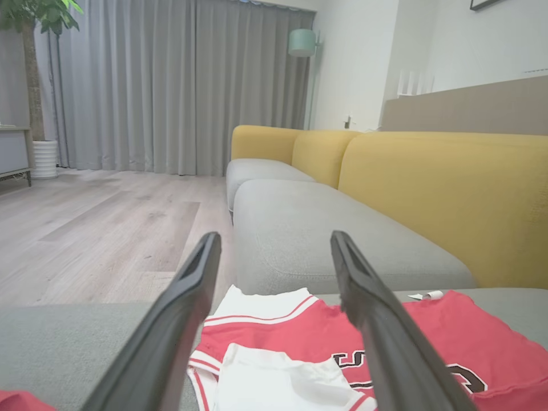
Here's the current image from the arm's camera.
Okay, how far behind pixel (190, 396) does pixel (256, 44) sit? 3.09 metres.
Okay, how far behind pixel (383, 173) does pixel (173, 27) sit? 1.93 metres.
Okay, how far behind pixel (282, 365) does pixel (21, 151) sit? 1.91 metres.
